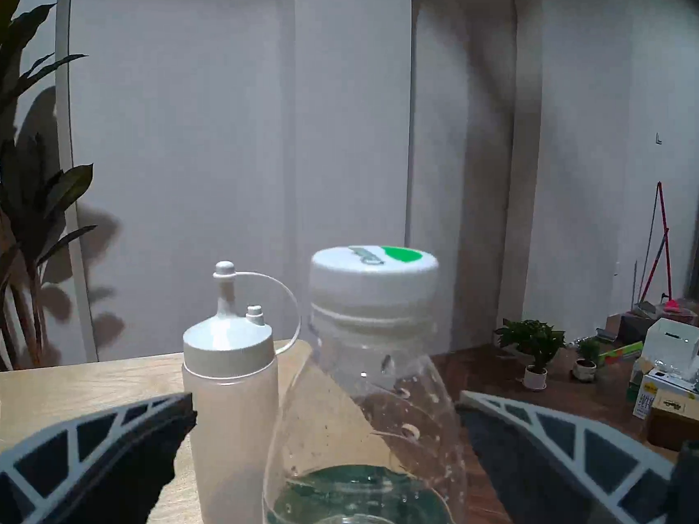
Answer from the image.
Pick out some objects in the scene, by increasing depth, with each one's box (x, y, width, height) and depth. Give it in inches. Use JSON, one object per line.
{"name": "small potted plant", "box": [495, 320, 69, 70], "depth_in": 73.1}
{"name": "small potted plant", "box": [572, 337, 29, 46], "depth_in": 74.2}

